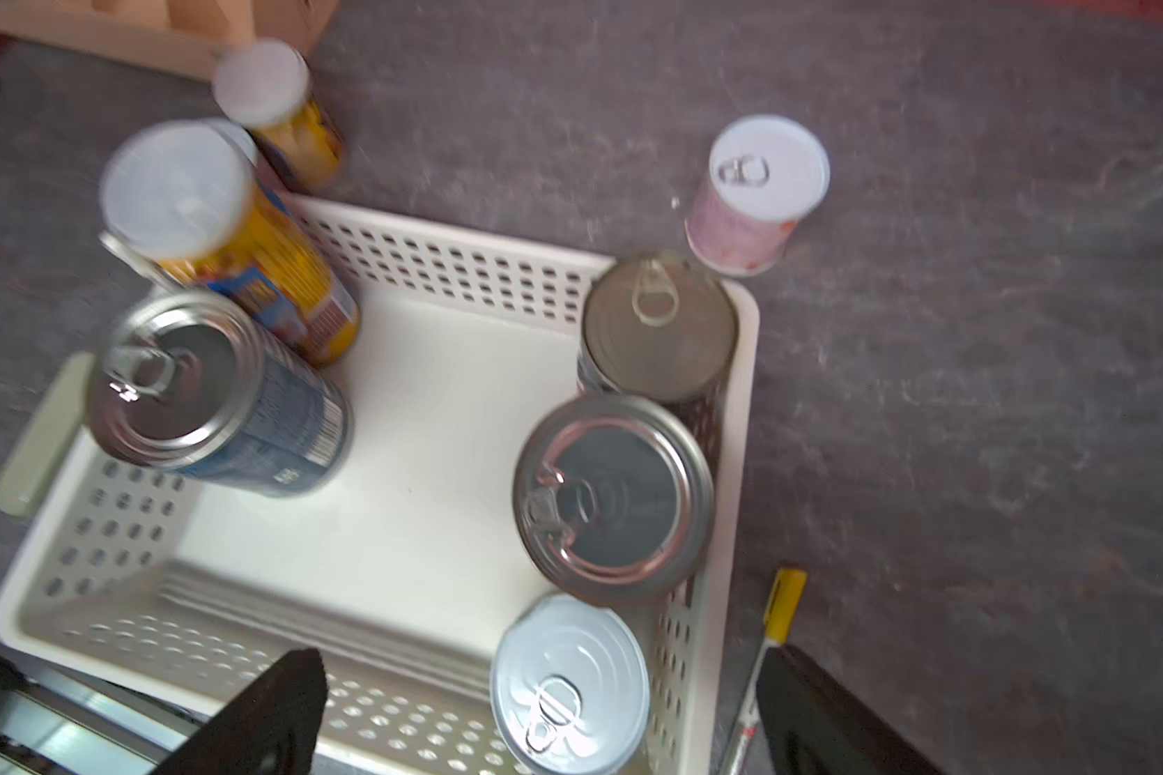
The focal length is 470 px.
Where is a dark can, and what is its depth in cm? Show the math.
Location: (660, 315)
Edges: (581, 341), (729, 366)
Span in the image = sqrt((729 - 581)**2 + (366 - 341)**2) = 150 px
True span ~ 6.9 cm
Distance from the camera = focal length * true span / span in the image = 470 * 6.9 / 150 = 21.6 cm
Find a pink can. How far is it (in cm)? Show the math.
Location: (767, 178)
Edges: (709, 163), (795, 225)
Span in the image = sqrt((795 - 709)**2 + (225 - 163)**2) = 106 px
True span ~ 6.7 cm
Distance from the camera = focal length * true span / span in the image = 470 * 6.7 / 106 = 29.7 cm
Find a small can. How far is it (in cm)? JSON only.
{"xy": [205, 405], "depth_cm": 22.5}
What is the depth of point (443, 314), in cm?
35.1
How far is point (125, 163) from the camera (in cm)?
22.2
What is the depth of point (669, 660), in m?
0.246
